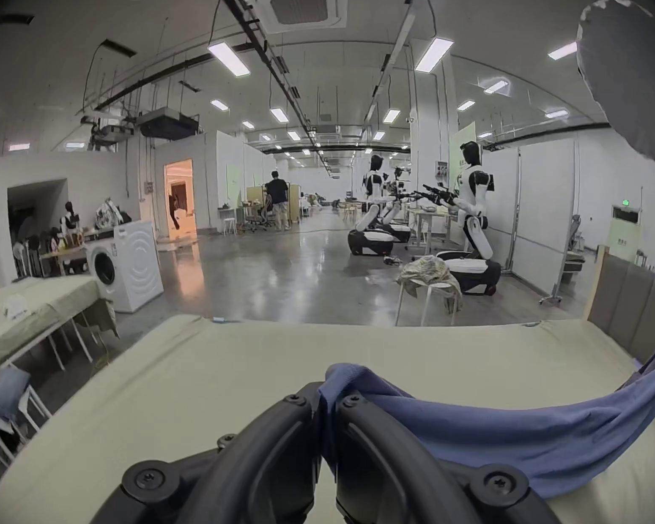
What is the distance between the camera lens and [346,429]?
0.074 m

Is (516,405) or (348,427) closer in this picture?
(348,427)

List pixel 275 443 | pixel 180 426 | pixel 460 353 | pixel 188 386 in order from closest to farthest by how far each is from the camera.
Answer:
pixel 275 443 → pixel 180 426 → pixel 188 386 → pixel 460 353

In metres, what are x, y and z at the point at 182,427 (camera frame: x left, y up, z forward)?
(0.313, -0.343, 0.367)

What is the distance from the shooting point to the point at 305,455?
7.2cm

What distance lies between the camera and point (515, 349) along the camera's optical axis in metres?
0.650

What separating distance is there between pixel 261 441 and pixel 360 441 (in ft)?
0.107

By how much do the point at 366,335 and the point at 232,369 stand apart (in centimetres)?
43.6

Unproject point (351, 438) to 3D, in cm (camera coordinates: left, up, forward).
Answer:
(-0.9, -6.3, 7.0)

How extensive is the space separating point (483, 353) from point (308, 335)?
1.946 feet

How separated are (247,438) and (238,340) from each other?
28.63 inches

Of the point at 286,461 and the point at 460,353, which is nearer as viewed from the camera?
the point at 286,461

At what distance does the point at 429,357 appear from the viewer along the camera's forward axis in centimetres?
64.9

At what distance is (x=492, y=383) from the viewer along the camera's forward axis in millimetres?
513

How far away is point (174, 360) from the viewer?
22.64 inches

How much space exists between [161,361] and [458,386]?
2.774 ft

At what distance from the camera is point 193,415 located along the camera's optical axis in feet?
1.327

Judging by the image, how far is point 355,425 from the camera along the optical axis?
0.231 ft

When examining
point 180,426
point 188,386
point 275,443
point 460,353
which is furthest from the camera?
point 460,353

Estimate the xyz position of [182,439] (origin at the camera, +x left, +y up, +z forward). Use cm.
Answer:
(29.7, -35.1, 33.8)

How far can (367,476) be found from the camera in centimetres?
5.8

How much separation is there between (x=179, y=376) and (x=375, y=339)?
60.1 centimetres

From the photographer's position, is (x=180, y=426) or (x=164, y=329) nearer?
(x=180, y=426)
